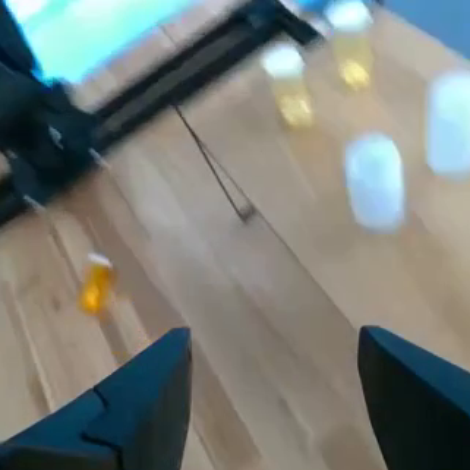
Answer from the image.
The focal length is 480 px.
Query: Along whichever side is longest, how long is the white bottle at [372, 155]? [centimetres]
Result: 6 centimetres
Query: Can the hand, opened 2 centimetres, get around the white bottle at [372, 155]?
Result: Nope
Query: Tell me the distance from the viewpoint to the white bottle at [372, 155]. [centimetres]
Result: 27 centimetres
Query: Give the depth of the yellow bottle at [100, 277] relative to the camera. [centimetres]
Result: 55 centimetres
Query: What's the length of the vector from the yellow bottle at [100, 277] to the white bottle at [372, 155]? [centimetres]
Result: 37 centimetres
